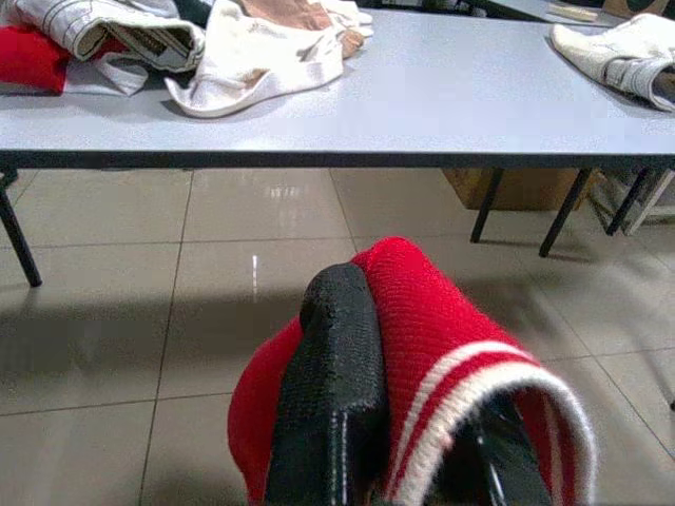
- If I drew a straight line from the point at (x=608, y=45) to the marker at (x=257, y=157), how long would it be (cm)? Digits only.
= marker not visible
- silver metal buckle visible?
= no
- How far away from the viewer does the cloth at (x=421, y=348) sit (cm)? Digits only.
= 5.9
